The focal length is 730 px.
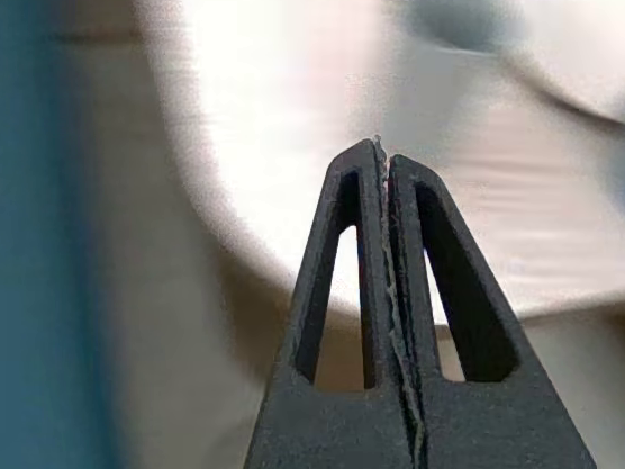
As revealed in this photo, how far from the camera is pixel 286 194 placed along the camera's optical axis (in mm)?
495

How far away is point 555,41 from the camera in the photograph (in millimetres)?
558

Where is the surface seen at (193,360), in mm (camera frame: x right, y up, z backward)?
(-184, -195, -1156)

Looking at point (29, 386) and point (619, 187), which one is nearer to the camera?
point (619, 187)

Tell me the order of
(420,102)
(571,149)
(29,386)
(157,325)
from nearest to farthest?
1. (420,102)
2. (571,149)
3. (29,386)
4. (157,325)

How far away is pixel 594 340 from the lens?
1313 mm

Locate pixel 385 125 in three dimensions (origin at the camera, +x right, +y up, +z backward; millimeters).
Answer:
(51, 78, -515)

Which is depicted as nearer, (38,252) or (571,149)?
(571,149)

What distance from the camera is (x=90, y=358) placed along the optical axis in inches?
28.39

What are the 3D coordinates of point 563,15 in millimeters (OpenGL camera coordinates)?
(189, 165, -543)

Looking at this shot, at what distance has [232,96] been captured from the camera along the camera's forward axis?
544mm

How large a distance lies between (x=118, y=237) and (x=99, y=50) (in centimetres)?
48.6

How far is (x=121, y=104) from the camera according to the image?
4.862ft

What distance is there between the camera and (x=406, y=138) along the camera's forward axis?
0.497 m

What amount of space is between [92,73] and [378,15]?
1018 millimetres

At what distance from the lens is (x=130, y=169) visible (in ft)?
4.590

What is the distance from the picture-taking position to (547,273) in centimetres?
48.9

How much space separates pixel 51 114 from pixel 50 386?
14.53 inches

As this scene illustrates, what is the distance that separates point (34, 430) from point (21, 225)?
0.775ft

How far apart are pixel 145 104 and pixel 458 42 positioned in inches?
43.08

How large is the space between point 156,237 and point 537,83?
2.825ft

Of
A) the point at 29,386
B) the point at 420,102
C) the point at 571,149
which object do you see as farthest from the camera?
the point at 29,386

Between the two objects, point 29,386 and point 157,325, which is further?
point 157,325
